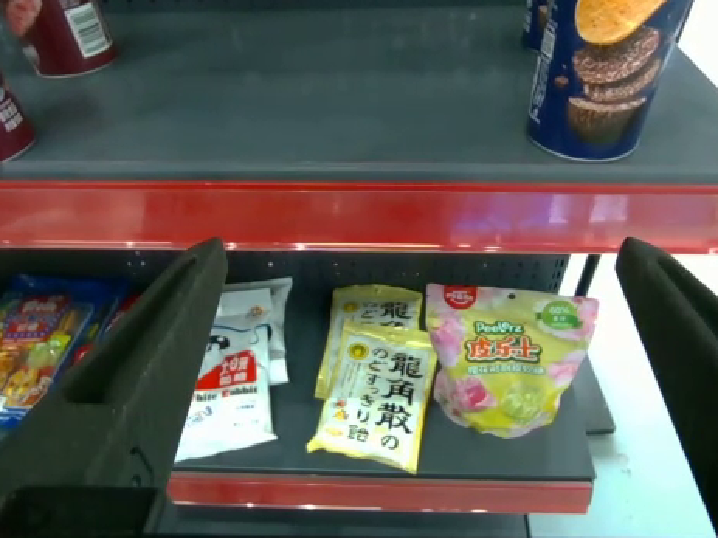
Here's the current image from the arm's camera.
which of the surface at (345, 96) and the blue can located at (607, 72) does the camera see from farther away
the surface at (345, 96)

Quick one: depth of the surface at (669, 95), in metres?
0.338 metres

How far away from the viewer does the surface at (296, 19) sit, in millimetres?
488 millimetres

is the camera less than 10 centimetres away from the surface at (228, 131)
no

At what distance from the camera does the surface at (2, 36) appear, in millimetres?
533 millimetres

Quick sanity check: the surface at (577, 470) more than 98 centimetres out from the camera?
no

